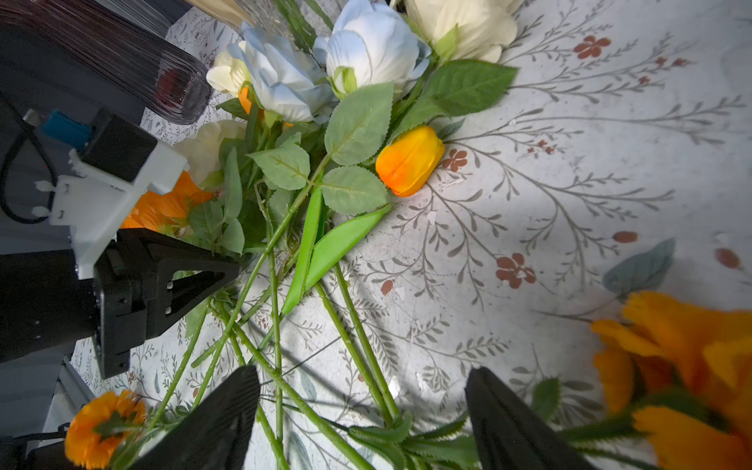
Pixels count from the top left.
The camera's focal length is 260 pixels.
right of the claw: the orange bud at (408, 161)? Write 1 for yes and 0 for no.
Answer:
1
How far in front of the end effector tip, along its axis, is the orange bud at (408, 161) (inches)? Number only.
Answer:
4
